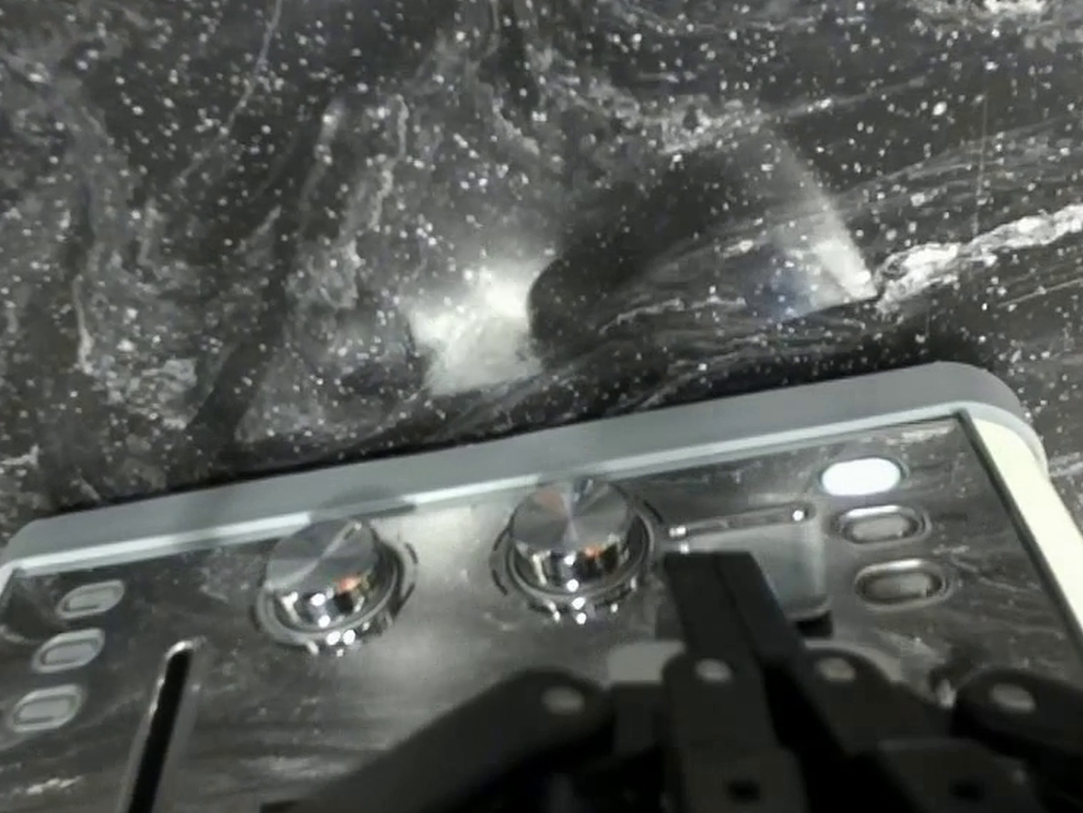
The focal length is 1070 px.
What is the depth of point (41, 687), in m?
0.243
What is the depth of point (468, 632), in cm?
23.4
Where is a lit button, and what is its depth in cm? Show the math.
Pixel: (863, 477)
Opposite edges: (822, 483), (901, 471)
Size in pixels = sqrt((901 - 822)^2 + (483 - 471)^2) = 80 px
Physical size ≈ 1.8 cm
Depth = focal length * physical size / size in pixels = 1070 * 1.8 / 80 = 24.1 cm
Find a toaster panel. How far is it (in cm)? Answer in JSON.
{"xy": [445, 623], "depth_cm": 23.7}
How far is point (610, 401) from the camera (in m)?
0.278
